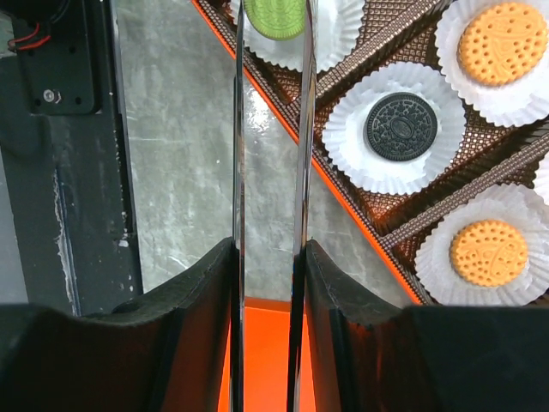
One statement says the black cookie at pixel (x=401, y=126) is right of the image centre; another says it is left. Which should be accepted, the second or the first?
=> The first.
From the camera's view, does putting your hand on the right side of the black cookie at pixel (x=401, y=126) and pushing move the black cookie at pixel (x=401, y=126) toward the green cookie at pixel (x=279, y=19)?
=> Yes.
If y grows downward from the top of the photo, does the black cookie at pixel (x=401, y=126) have a smaller y than the green cookie at pixel (x=279, y=19)?
=> No.
